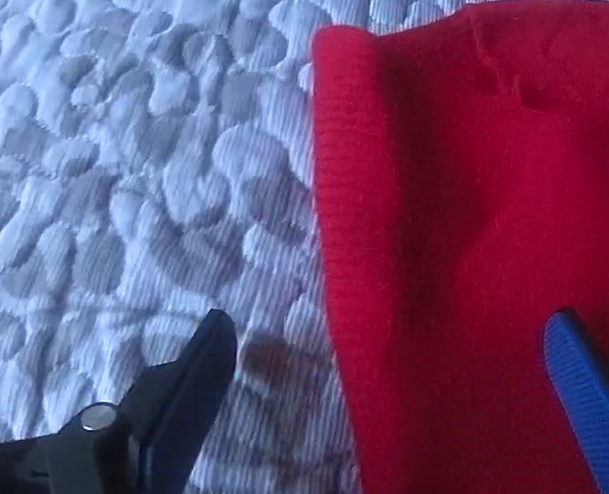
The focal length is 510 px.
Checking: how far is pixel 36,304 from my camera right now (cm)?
14.0 cm.

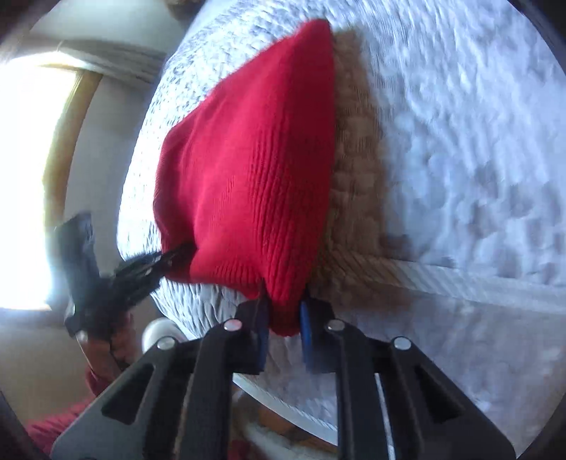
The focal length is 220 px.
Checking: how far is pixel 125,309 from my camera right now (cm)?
15.2 cm.

